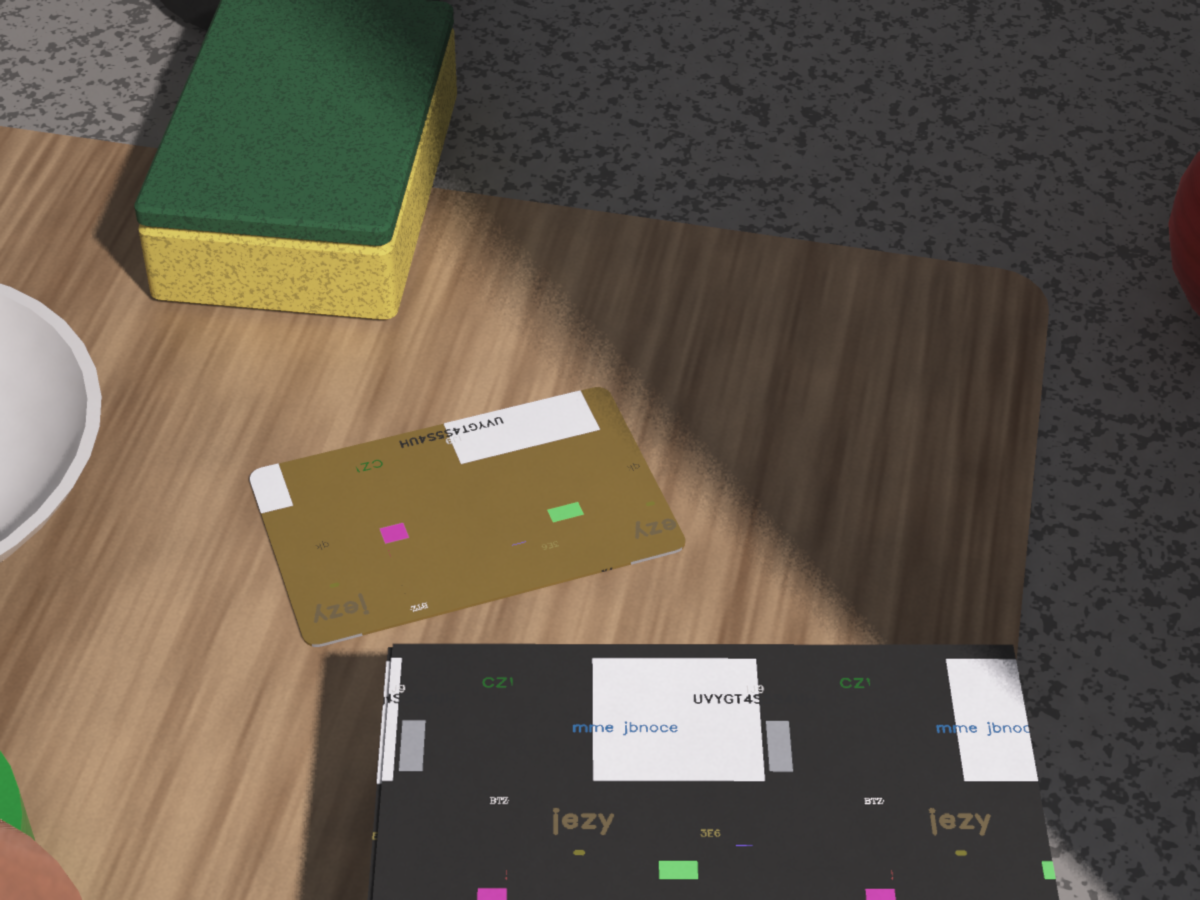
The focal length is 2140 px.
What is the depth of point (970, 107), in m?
0.582
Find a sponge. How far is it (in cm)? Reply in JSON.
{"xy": [301, 156], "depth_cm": 51.4}
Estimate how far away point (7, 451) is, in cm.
48.0
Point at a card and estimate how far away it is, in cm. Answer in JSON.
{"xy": [461, 515], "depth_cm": 47.3}
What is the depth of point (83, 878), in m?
0.408
